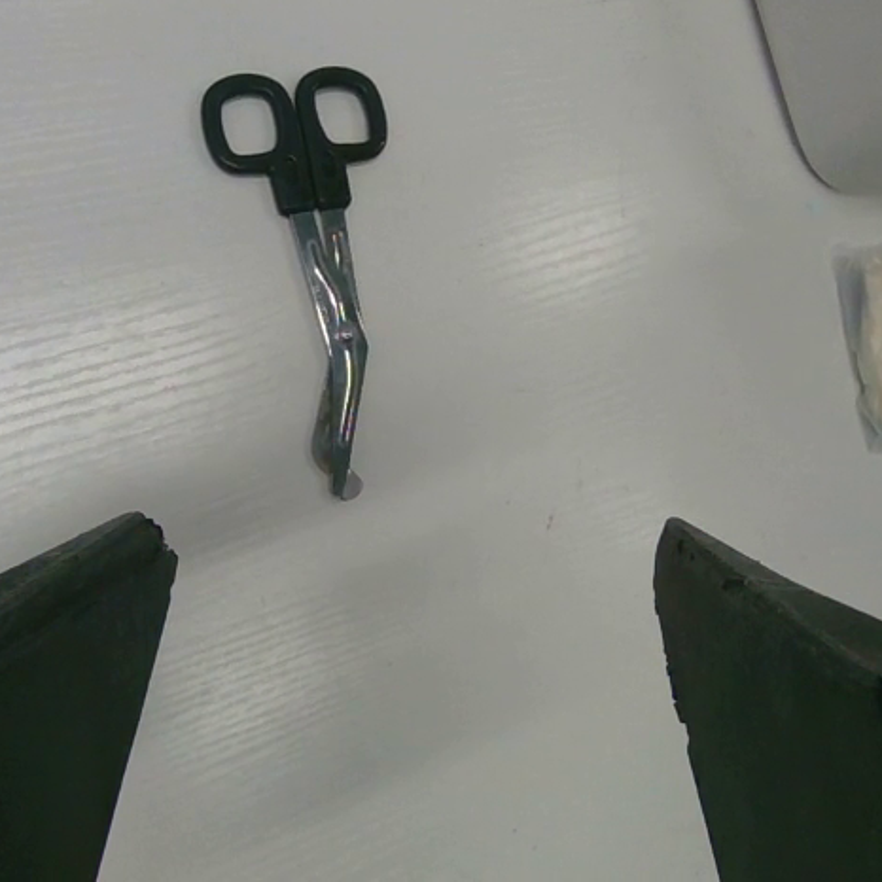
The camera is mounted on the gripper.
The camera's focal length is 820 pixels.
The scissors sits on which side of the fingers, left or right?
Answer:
left
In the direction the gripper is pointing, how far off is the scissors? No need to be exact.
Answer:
16 centimetres
